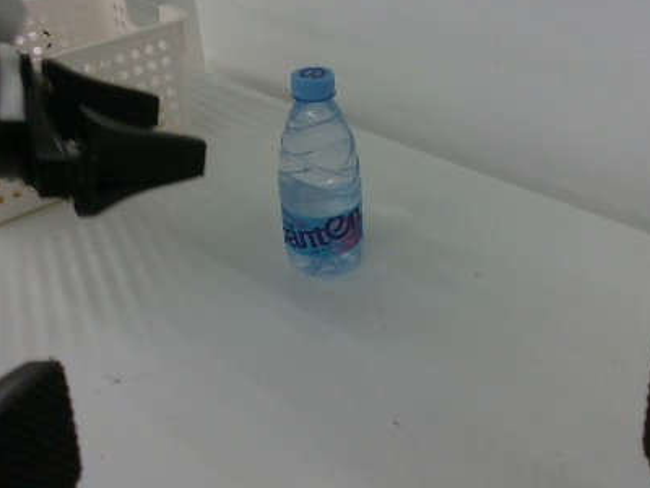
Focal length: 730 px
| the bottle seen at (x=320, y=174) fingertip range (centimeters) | 43.0 |
